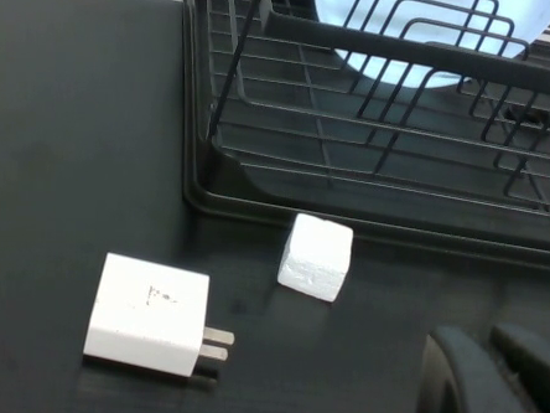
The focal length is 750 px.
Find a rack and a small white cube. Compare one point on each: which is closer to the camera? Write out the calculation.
Rack: at (476, 163), depth ≈ 57.8 cm
Small white cube: at (316, 256), depth ≈ 44.3 cm
Compare the depths: 44.3 < 57.8
Closer to the camera: small white cube
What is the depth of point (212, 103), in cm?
52.9
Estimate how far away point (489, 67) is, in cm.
42.9
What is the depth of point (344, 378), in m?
0.40
